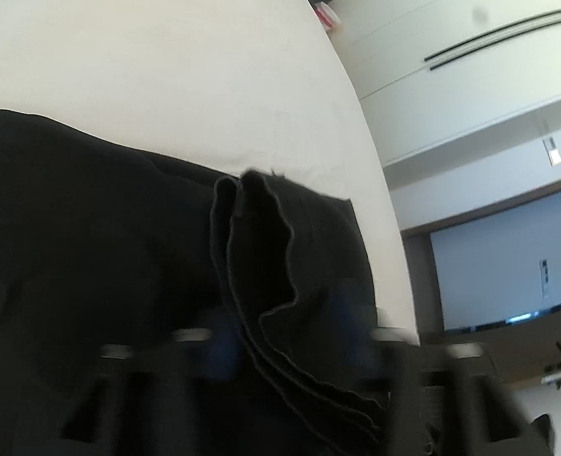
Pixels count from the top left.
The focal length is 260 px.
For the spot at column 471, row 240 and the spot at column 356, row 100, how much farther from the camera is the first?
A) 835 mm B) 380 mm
A) 835 mm
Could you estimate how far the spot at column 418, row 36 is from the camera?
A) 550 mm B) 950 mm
B) 950 mm
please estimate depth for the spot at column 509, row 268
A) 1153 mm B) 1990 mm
A) 1153 mm
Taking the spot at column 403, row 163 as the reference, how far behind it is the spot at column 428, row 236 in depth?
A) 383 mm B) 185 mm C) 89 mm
A) 383 mm
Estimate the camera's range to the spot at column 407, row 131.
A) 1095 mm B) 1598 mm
A) 1095 mm
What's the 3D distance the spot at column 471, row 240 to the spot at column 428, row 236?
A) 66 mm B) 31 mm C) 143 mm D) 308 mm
D) 308 mm
